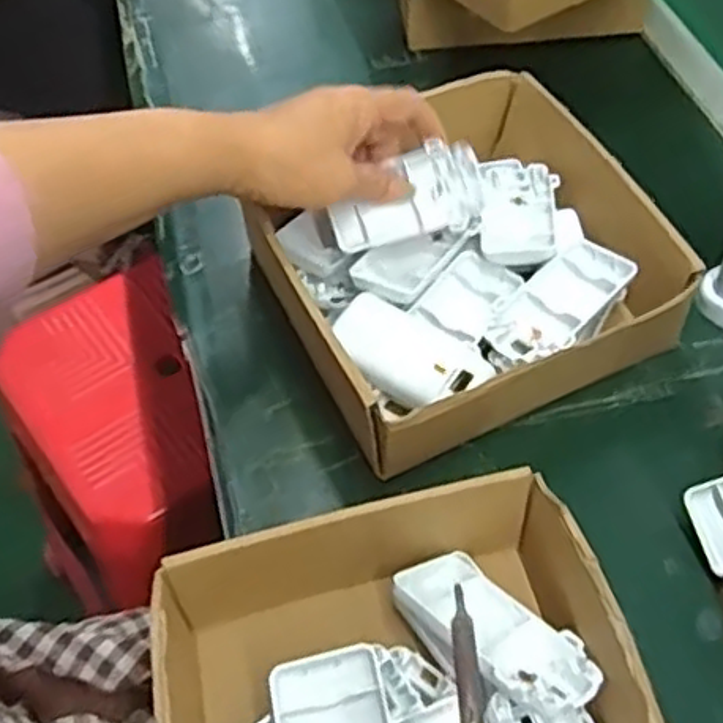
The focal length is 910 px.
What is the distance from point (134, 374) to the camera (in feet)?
2.894

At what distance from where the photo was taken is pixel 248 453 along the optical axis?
20.04 inches

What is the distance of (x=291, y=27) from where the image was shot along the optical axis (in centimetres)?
75.1

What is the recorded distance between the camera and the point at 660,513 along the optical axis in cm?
47.9

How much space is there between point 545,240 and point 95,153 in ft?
0.846

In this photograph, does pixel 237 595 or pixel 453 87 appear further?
pixel 453 87

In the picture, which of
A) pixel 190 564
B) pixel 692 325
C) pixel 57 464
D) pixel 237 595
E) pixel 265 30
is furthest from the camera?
pixel 57 464

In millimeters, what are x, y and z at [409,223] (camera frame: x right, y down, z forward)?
(29, -83, 538)

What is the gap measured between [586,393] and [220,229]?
0.265 meters

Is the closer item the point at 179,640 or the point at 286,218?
the point at 179,640

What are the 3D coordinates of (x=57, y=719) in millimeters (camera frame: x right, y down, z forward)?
(-144, 169, 450)

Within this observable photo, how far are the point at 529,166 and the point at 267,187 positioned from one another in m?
0.205

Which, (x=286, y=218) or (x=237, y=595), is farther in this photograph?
(x=286, y=218)

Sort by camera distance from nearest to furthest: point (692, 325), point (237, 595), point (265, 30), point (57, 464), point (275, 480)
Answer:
point (237, 595), point (275, 480), point (692, 325), point (265, 30), point (57, 464)

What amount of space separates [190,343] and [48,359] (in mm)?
396

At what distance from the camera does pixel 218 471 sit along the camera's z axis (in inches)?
19.97

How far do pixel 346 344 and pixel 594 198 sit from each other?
0.194 metres

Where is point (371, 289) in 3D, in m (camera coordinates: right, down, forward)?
(0.006, -0.042, 0.522)

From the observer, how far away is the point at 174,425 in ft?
2.778

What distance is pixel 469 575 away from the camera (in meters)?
0.432

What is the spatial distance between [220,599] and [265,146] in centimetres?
22.1

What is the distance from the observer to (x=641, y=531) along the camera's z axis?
477 millimetres

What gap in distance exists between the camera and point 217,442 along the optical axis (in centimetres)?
51.9
